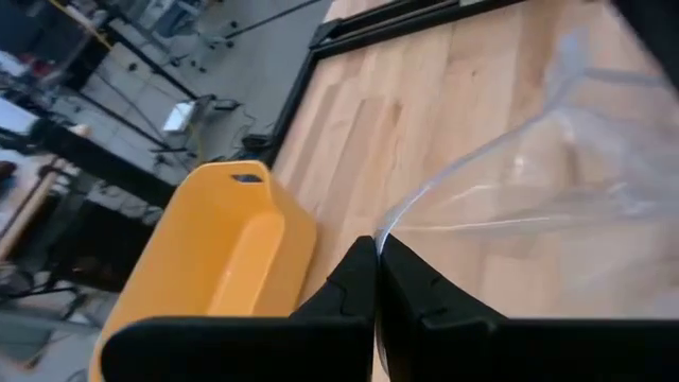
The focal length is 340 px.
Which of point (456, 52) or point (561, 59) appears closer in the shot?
point (561, 59)

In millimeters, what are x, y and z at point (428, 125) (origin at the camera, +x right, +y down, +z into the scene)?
(109, -87, 435)

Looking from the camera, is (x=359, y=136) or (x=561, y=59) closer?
(x=561, y=59)

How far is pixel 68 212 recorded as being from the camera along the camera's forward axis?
2.126 meters

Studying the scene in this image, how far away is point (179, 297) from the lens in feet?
1.492

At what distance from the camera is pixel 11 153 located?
222.8 cm

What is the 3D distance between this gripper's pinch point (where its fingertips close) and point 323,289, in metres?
0.042

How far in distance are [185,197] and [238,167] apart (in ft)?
0.331

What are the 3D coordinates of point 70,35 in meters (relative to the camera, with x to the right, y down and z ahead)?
(-1.624, -0.950, 2.031)

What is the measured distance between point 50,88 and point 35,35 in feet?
1.016

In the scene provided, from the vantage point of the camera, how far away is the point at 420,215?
0.379m

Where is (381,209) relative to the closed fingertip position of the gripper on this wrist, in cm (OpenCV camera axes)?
(3.7, -0.1, 30.2)

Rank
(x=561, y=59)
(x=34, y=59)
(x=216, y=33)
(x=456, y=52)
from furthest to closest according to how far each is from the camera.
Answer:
(x=216, y=33) > (x=34, y=59) > (x=456, y=52) > (x=561, y=59)

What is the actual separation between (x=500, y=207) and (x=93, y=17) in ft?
8.746

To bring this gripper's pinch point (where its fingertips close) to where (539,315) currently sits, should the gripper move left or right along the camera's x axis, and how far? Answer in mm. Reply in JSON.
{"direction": "right", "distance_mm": 149}

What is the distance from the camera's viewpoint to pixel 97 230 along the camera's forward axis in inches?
85.12

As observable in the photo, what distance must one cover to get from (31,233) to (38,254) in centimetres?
13.1

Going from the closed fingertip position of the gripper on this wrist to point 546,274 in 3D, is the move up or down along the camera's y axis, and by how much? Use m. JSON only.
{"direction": "down", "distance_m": 0.048}

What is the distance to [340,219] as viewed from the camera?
0.440m

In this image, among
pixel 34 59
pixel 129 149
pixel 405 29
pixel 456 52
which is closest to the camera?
pixel 456 52

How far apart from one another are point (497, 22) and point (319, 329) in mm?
528

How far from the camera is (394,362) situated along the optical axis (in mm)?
81

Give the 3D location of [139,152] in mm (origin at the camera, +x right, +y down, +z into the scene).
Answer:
(-1708, -355, 2875)

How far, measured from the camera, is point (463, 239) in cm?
34.0

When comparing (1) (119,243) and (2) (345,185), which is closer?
(2) (345,185)

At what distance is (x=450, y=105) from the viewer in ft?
1.416

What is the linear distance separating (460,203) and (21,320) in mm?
2972
